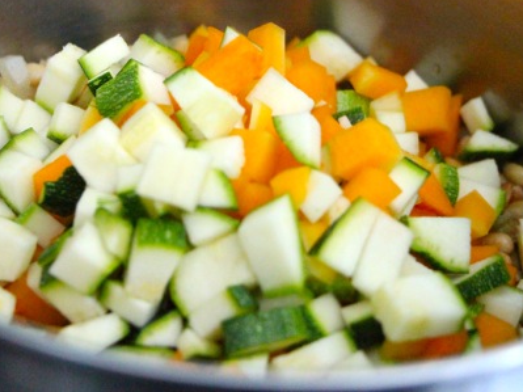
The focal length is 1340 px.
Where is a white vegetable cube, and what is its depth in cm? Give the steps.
Position in the image: (274, 247)
Opposite edges: (266, 203), (283, 294)
Apparent size = sqrt((283 - 266)^2 + (294 - 203)^2) = 93 px
Actual size ≈ 2.1 cm
Depth = focal length * actual size / apparent size = 1340 * 2.1 / 93 = 30.3 cm
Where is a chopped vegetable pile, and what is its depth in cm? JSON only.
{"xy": [231, 206], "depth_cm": 32.0}
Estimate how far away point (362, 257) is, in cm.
32.0
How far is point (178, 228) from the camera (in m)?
0.314
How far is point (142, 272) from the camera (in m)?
0.311
